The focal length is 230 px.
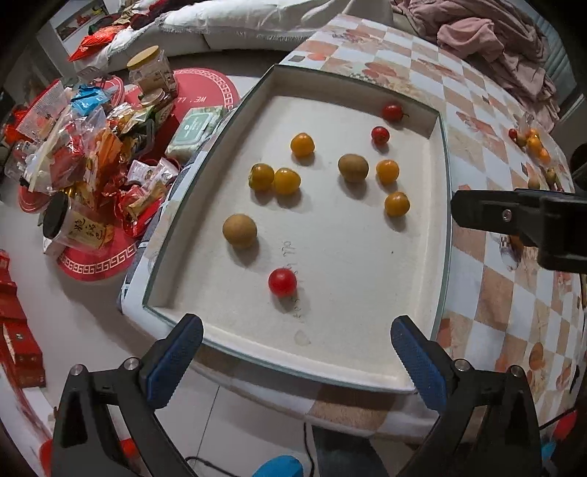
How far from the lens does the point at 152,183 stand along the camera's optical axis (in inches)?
14.26

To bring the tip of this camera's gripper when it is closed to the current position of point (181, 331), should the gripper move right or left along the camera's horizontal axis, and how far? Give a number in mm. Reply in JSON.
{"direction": "left", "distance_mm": 50}

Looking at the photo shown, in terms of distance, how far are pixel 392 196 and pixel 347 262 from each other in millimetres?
69

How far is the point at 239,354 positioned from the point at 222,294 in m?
0.05

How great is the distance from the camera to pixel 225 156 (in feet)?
0.64

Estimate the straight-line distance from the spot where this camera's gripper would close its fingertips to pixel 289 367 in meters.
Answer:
0.04

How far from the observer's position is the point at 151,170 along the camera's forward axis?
374mm

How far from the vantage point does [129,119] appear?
0.38 metres

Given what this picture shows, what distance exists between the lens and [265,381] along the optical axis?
0.15 m

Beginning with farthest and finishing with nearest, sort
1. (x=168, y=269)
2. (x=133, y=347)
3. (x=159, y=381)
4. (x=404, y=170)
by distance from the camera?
1. (x=133, y=347)
2. (x=404, y=170)
3. (x=168, y=269)
4. (x=159, y=381)

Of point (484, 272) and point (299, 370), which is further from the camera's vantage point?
point (484, 272)

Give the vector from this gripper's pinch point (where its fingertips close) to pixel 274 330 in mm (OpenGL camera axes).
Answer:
(-16, -26, -32)

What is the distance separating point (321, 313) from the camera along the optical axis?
0.17m

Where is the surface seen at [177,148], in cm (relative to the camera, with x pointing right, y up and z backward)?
(-23.7, 20.5, -37.5)

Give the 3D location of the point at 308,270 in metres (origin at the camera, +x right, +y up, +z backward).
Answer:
(0.010, -0.016, -0.173)

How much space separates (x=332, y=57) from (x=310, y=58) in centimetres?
3.7

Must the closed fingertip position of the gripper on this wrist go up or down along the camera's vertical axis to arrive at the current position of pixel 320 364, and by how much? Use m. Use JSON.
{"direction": "down", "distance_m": 0.052}

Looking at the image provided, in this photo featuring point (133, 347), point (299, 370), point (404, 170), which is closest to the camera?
point (299, 370)

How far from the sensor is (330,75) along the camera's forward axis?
0.20 metres

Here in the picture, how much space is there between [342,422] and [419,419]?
0.08 m

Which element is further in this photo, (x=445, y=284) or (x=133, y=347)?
(x=133, y=347)

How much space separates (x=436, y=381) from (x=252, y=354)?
0.369 feet

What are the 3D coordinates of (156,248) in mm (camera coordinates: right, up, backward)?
(-132, 2, -186)

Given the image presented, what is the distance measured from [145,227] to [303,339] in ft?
1.16

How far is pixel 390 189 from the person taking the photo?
19.5 cm

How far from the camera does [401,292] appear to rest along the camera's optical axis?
0.17 m
